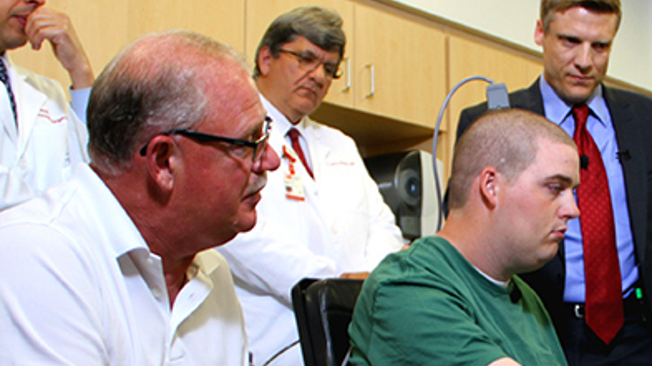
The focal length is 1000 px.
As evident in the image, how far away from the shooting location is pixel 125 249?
3.78 ft

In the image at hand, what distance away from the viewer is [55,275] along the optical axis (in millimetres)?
1056

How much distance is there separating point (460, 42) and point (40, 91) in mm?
2351

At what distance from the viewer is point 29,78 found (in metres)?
2.39

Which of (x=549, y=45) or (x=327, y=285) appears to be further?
(x=549, y=45)

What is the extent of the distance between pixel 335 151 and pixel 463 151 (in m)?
1.08

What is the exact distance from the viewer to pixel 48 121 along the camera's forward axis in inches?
90.1

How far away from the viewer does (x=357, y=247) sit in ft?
9.29

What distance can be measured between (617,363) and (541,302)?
222 mm

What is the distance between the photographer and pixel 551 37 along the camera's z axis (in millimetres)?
2315

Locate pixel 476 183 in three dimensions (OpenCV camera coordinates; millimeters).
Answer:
(274, 0, 1799)

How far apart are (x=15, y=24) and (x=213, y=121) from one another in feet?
4.00

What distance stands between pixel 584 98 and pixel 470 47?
215 cm

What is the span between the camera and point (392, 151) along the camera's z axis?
435cm

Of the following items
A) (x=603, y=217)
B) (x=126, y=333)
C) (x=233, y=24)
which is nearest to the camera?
(x=126, y=333)

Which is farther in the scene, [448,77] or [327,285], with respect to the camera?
[448,77]

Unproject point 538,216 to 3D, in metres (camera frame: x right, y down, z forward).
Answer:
(0.37, 0.06, 1.74)

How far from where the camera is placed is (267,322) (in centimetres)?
253

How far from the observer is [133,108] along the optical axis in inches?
47.3

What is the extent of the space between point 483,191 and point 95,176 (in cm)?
79

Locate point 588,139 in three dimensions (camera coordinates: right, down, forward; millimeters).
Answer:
(594, -98, 2232)

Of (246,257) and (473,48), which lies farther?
(473,48)

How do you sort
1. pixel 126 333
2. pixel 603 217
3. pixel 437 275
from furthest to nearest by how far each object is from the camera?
1. pixel 603 217
2. pixel 437 275
3. pixel 126 333
